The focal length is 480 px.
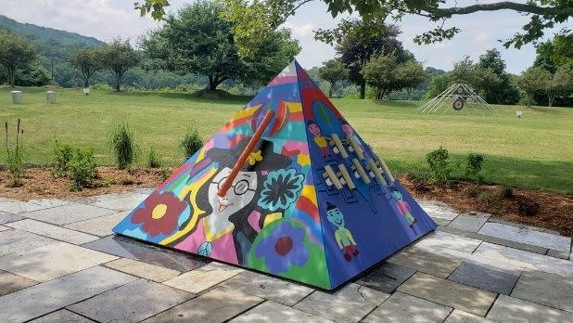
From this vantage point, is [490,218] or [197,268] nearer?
[197,268]

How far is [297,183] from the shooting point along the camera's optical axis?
513cm

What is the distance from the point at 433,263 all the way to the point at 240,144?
261cm

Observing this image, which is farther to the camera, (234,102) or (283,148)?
(234,102)

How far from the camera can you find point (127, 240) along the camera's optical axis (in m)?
5.67

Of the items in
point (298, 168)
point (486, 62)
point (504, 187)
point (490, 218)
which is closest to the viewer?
point (298, 168)

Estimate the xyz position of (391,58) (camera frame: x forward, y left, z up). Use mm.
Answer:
(53062, -11677, 11471)

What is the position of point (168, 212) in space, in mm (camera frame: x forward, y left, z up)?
(5660, 1399, -598)

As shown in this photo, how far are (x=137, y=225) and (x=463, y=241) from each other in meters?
4.21

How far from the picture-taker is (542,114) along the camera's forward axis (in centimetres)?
4497

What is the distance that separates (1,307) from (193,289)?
59.4 inches

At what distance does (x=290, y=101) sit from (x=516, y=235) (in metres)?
3.92

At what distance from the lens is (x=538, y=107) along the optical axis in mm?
50125

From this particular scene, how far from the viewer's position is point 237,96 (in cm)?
4900

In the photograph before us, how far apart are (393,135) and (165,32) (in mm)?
35278

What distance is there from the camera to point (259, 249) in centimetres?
486

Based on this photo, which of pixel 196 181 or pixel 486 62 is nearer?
pixel 196 181

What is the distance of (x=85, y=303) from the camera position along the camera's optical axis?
12.8 ft

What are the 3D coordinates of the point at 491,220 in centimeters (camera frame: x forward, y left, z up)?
(766, -329, -94)

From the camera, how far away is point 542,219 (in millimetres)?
7906

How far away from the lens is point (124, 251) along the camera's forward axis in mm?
5289

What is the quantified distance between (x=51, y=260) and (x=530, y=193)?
8.97 m

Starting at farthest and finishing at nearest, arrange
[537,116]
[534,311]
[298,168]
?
1. [537,116]
2. [298,168]
3. [534,311]
